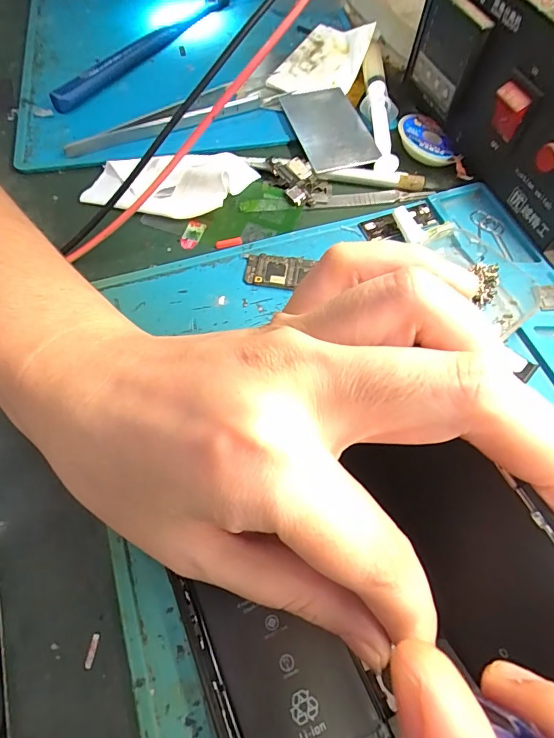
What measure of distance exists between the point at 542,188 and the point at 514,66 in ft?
0.196

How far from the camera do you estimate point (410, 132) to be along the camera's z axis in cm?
25.3

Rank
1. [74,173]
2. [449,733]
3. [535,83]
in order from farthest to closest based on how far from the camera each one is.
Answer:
[74,173]
[535,83]
[449,733]

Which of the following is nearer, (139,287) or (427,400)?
(427,400)

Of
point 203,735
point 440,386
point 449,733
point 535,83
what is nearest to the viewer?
point 449,733

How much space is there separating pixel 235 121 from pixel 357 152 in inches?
3.43

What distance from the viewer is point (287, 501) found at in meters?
0.092

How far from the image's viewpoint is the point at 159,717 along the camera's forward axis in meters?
0.139

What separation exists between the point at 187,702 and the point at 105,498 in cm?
8.3

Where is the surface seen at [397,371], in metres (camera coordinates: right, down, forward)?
(0.028, 0.001, 0.095)

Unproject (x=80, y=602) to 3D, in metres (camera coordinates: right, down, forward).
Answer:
(-0.074, 0.087, 0.157)

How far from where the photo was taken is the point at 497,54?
0.210m

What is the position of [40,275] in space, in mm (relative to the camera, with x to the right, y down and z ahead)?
(-90, -36, 159)

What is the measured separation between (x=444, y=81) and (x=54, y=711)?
346 mm

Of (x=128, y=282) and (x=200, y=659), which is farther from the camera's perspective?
(x=128, y=282)

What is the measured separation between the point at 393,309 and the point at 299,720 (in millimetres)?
134

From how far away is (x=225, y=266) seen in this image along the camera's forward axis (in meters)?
0.227

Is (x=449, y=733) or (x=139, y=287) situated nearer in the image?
(x=449, y=733)

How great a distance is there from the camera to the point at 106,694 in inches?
5.68

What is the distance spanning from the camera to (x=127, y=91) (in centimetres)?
29.7

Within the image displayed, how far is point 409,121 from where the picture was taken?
0.848 ft

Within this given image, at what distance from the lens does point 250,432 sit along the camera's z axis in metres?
0.093

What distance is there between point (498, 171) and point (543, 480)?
8.02 inches
